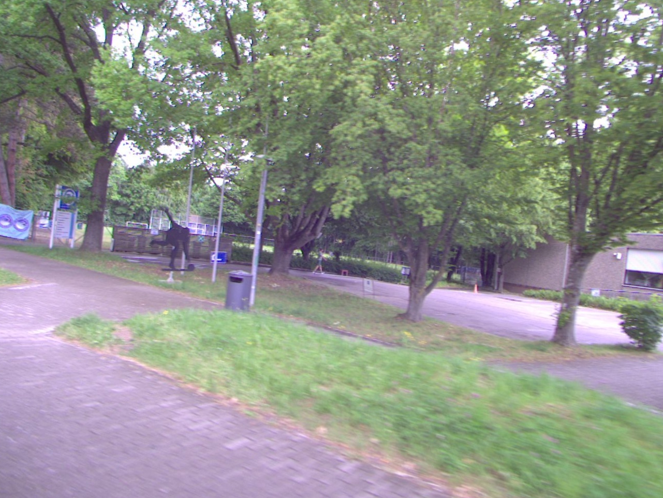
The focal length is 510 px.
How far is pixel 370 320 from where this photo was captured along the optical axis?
14189mm

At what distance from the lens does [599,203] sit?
13.4m

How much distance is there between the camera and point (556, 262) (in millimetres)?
33776

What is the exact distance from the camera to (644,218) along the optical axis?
1128 cm

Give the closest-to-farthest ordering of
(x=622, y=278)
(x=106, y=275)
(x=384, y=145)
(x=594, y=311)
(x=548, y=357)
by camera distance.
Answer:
(x=548, y=357)
(x=384, y=145)
(x=106, y=275)
(x=594, y=311)
(x=622, y=278)

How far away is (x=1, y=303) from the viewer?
30.1 ft

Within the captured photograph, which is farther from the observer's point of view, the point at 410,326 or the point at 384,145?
the point at 410,326

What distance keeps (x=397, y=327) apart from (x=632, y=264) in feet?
73.9

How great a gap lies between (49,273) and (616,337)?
18.5 m

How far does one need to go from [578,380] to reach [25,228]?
103 ft

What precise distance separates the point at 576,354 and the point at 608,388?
9.02 ft

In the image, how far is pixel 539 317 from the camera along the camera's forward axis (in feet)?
69.2

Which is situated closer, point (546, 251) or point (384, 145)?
point (384, 145)

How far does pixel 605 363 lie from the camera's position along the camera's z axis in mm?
11511

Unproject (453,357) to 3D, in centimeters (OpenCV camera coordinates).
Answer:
(255, 217, 1049)

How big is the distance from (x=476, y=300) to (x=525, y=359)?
607 inches

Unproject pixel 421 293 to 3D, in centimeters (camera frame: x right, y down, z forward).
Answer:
(258, 121, 1439)

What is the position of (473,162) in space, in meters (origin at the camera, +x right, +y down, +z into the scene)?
(3.94, -2.31, 14.00)

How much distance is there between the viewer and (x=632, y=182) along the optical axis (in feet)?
37.0

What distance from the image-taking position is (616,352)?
42.8 ft

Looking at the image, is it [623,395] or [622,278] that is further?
[622,278]

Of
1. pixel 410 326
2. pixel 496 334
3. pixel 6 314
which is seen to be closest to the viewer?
pixel 6 314

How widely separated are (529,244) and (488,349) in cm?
2121
